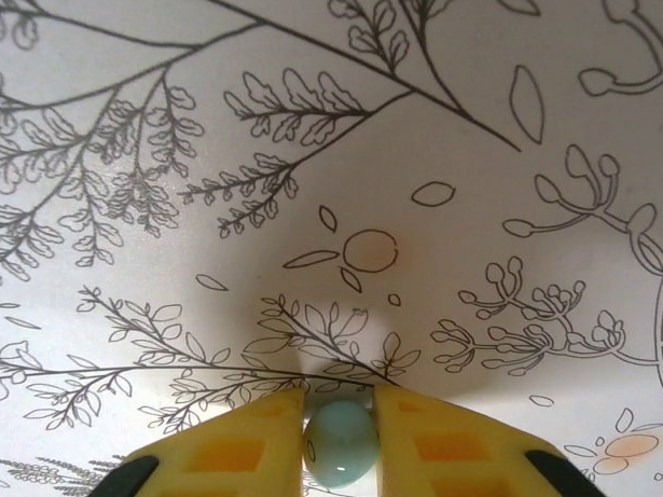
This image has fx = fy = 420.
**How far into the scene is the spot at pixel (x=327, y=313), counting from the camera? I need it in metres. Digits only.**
0.077

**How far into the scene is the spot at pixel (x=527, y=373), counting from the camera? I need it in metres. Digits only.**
0.089

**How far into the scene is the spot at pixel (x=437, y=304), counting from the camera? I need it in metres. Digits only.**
0.076

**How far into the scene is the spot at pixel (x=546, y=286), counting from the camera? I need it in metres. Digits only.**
0.074

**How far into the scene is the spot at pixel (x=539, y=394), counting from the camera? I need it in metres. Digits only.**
0.093

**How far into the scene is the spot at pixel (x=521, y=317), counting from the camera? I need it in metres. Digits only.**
0.079

